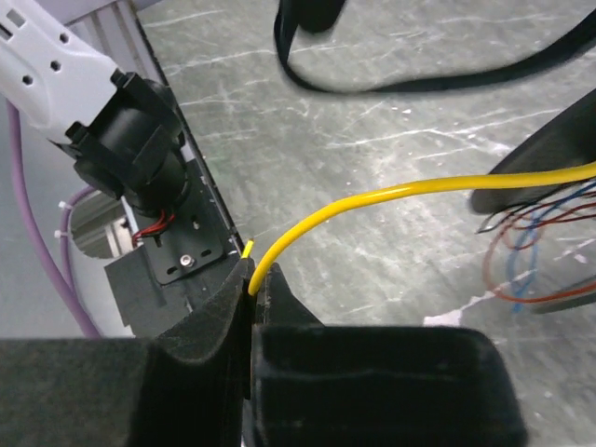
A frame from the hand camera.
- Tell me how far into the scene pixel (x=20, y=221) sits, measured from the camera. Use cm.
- 41.4 cm
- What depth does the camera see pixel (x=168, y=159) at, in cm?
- 35.6 cm
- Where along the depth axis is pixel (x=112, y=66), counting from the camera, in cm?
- 26.1 cm
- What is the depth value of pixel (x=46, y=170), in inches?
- 17.1 in
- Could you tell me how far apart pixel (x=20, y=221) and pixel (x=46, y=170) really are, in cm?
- 6.2 cm
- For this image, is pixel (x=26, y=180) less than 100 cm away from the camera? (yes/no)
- yes
